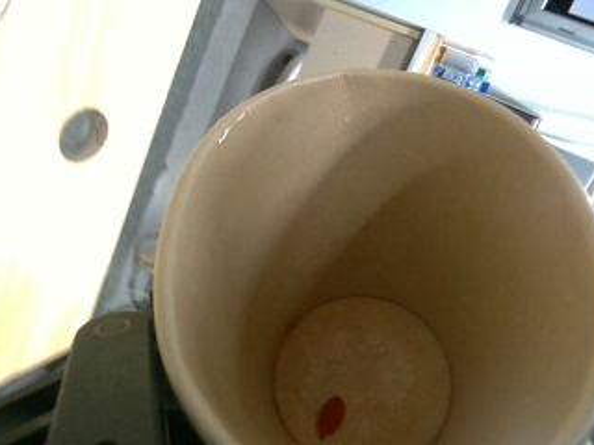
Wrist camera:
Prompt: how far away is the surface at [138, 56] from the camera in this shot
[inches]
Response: 14.4 inches

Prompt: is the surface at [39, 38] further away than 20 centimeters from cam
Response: Yes

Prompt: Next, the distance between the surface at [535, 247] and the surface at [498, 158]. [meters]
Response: 0.020 meters

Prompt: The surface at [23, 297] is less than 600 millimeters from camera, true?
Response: Yes

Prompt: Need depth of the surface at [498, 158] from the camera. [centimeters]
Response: 8.3 centimeters

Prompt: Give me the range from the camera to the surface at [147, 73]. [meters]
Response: 0.385 meters

